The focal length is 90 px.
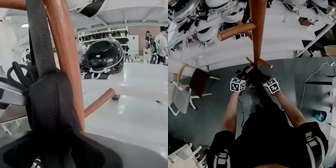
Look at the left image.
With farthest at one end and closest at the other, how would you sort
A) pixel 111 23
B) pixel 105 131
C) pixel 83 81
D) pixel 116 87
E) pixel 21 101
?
1. pixel 111 23
2. pixel 105 131
3. pixel 83 81
4. pixel 116 87
5. pixel 21 101

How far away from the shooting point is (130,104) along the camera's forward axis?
98.1cm

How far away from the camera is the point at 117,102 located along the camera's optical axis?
3.417 ft

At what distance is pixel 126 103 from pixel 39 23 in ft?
3.64

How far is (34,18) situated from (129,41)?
5.93 meters

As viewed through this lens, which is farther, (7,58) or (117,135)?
(7,58)

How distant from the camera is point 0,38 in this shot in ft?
2.20

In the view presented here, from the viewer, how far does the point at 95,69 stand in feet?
2.07

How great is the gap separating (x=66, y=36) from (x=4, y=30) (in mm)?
1231

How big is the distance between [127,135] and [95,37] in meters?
5.16

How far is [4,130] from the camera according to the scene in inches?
35.96

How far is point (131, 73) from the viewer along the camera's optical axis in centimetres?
67.1

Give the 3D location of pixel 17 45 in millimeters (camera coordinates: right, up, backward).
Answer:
(-695, 445, -715)

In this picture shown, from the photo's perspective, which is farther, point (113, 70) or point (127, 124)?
point (127, 124)

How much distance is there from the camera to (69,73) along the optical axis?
0.14 meters

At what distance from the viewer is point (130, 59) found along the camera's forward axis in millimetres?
3990

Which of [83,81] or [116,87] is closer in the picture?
[116,87]

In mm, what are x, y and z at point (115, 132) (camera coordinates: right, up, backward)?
(284, -395, -697)

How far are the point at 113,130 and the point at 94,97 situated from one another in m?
0.53

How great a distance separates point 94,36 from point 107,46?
15.869ft

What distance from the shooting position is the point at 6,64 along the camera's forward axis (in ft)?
2.63

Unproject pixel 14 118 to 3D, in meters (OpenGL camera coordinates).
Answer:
(-0.736, -0.390, -0.706)

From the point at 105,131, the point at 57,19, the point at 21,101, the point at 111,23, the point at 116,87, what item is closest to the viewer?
the point at 57,19
